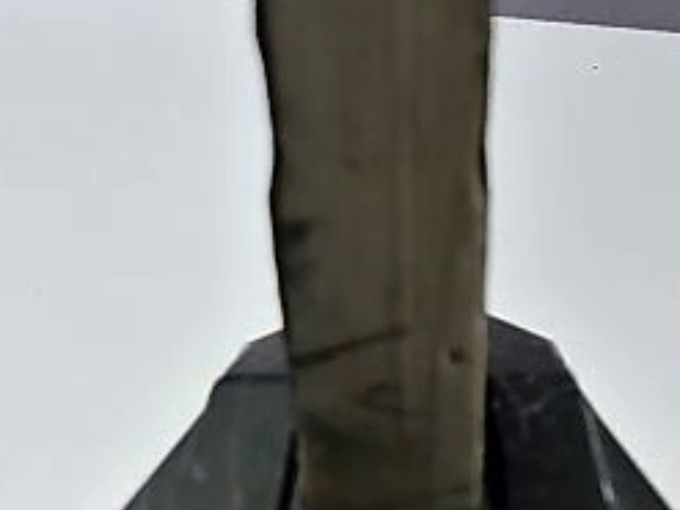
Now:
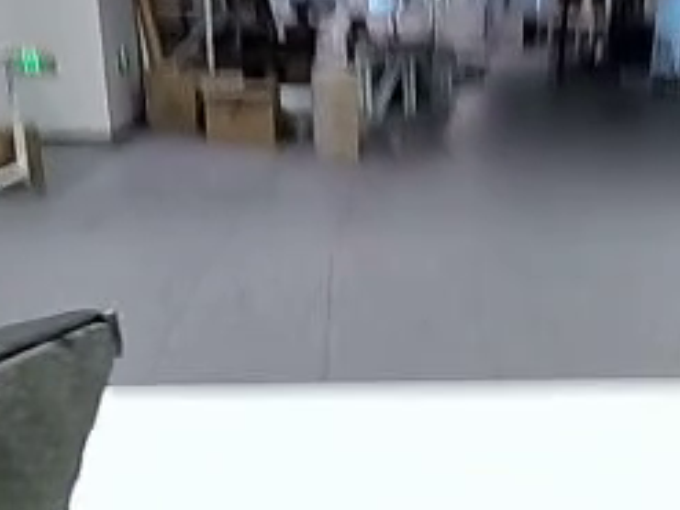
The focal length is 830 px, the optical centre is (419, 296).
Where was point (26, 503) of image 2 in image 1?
on the gripper
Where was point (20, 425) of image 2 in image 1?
on the gripper
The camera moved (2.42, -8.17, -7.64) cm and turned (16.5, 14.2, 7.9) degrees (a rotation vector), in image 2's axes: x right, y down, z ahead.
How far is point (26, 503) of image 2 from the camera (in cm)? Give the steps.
Match in image 1: it moves with the camera, so can't triangulate
Depth ~ 8.0 cm
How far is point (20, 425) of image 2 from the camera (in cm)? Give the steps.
Match in image 1: it moves with the camera, so can't triangulate
Depth ~ 8.0 cm
